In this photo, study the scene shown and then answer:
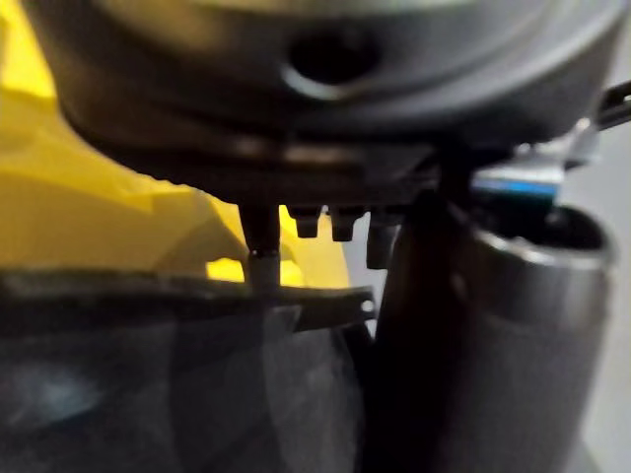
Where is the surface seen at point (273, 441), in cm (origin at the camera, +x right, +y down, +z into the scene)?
(-1.8, 6.1, 9.6)

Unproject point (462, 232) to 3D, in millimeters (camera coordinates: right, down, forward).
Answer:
(19, -3, 42)

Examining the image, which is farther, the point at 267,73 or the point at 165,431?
the point at 165,431

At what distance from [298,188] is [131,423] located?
0.223 feet

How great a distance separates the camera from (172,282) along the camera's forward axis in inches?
3.10

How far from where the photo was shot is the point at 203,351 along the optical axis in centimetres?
8.4

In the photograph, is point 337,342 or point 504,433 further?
point 337,342

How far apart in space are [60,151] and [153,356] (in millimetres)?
85

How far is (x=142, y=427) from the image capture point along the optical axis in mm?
72

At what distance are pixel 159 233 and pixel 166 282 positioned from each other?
56 millimetres

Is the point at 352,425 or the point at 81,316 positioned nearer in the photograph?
the point at 81,316

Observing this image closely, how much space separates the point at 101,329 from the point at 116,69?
0.183 feet

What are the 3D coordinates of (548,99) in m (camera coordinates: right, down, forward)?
(0.032, -0.023, 0.043)

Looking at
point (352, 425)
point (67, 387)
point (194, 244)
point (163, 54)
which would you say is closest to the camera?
point (163, 54)

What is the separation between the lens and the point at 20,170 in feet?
0.308

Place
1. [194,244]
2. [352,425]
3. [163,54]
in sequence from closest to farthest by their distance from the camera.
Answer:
[163,54] → [352,425] → [194,244]

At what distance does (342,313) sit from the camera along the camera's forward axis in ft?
0.344

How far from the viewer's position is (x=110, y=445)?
0.215 feet

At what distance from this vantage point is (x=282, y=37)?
0.039 m

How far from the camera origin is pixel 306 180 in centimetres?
5.9

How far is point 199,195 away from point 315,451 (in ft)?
0.405

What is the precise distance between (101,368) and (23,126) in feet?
0.296

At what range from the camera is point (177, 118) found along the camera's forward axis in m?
0.049
